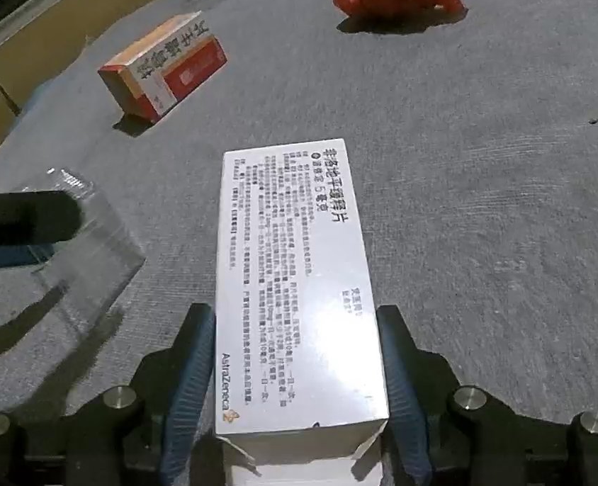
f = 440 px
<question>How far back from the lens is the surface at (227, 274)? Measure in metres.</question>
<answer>0.115</answer>
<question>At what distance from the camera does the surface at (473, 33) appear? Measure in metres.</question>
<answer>0.204</answer>
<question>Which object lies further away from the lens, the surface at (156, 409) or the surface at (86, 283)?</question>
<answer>surface at (86, 283)</answer>
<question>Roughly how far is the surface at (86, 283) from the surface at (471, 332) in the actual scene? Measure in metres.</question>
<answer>0.142</answer>
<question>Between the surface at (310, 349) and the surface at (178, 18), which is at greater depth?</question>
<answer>surface at (178, 18)</answer>
